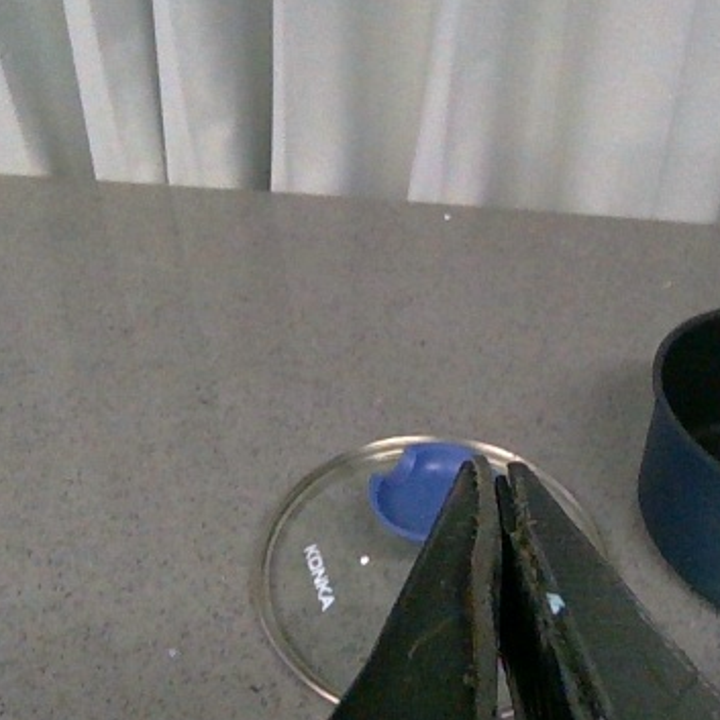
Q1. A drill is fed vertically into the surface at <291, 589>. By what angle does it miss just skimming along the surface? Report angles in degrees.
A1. 88

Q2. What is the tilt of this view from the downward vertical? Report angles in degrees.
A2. 55

